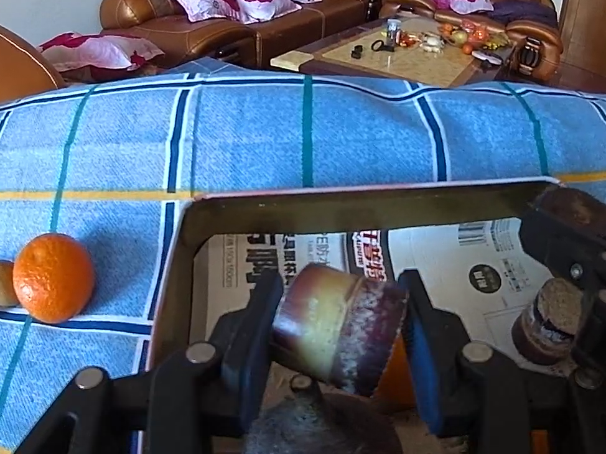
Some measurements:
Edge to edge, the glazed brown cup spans 0.030 meters.
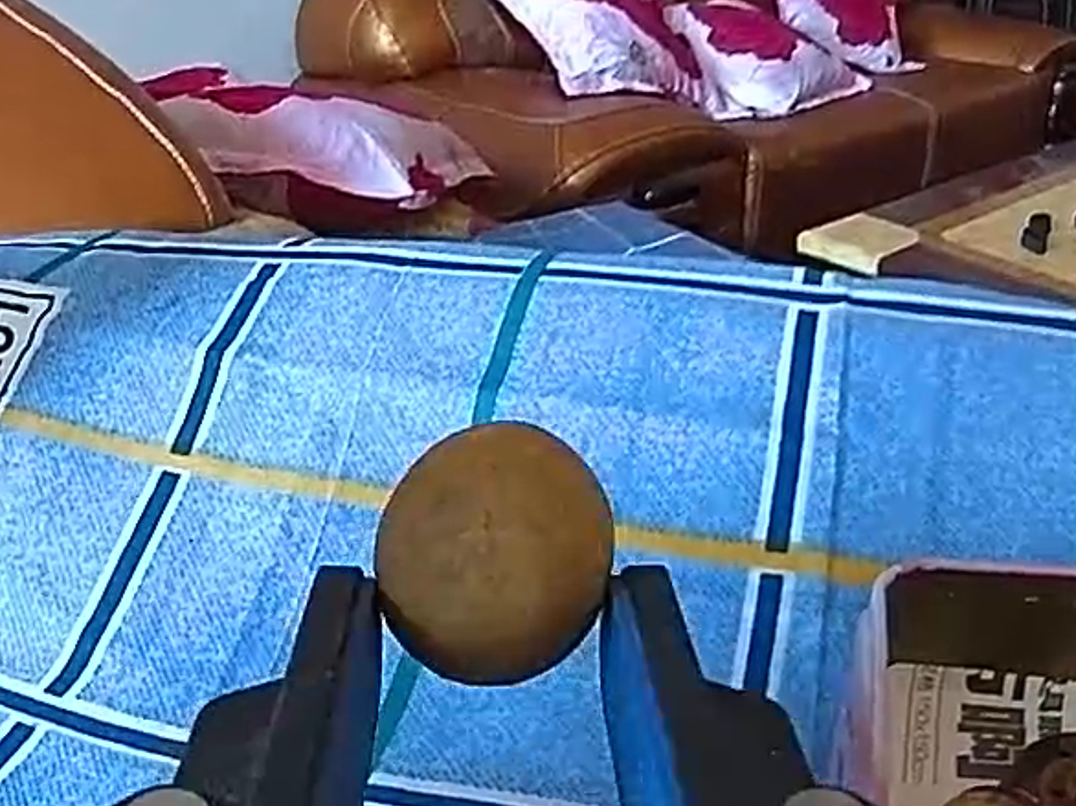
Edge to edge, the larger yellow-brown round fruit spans 0.026 meters.
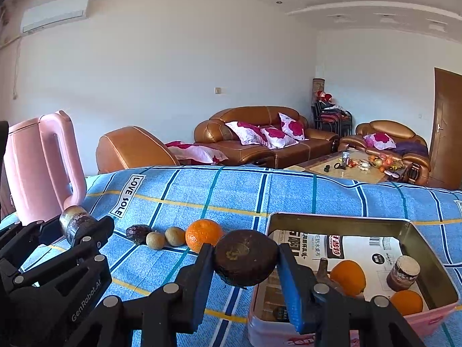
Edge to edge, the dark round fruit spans 0.034 meters.
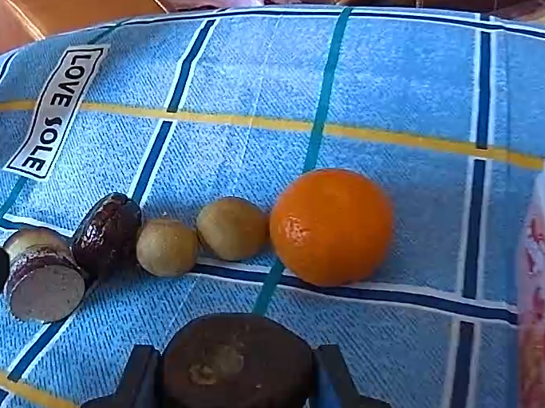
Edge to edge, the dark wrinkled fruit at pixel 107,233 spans 0.035 meters.
